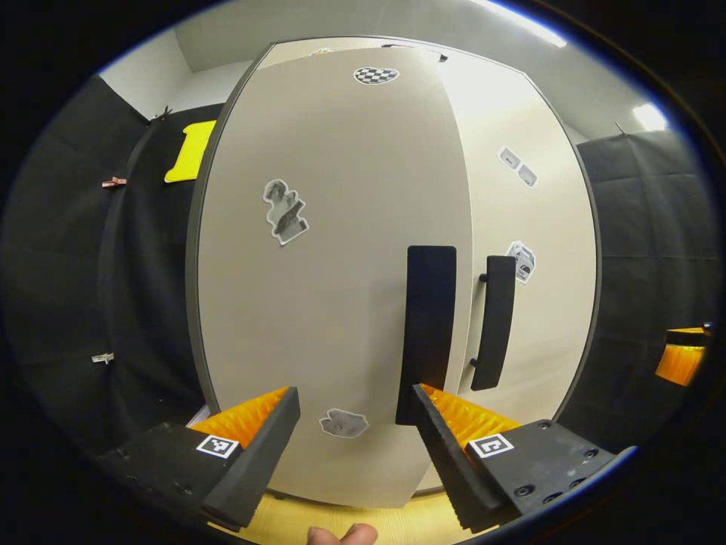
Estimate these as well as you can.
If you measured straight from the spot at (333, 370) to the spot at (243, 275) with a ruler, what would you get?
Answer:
12 cm
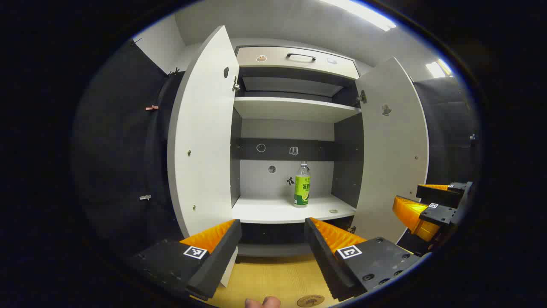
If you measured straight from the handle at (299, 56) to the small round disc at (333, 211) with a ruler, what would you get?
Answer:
69 cm
